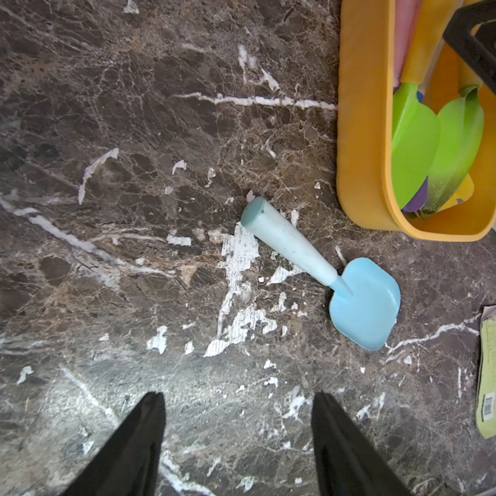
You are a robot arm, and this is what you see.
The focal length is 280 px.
Is the blue shovel at x=365, y=302 located at the right of the gripper, in this picture?
(A) Yes (B) No
-> (A) Yes
Is the yellow handle at x=428, y=21 located at the right of the gripper, in this picture?
(A) No (B) Yes
-> (B) Yes
Distance from the jaw tips to the blue shovel at x=365, y=302 along the approach axis?
(A) 6.2 inches (B) 10.3 inches
-> (A) 6.2 inches
Does the TCP fall short of the yellow handle at x=428, y=21 after 13 inches along its heading?
(A) No (B) Yes
-> (A) No
